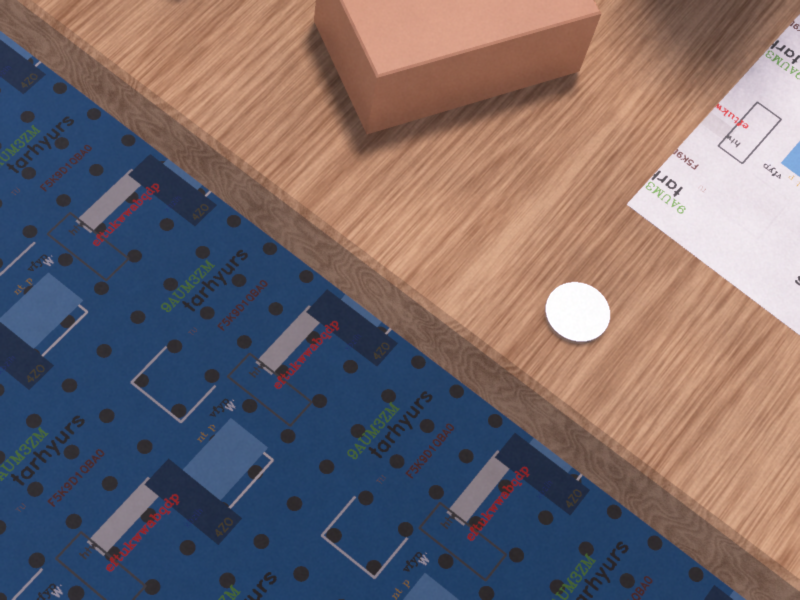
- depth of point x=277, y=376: 1.27 metres
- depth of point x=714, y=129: 0.47 metres
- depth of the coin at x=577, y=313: 0.43 metres
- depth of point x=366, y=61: 0.43 metres
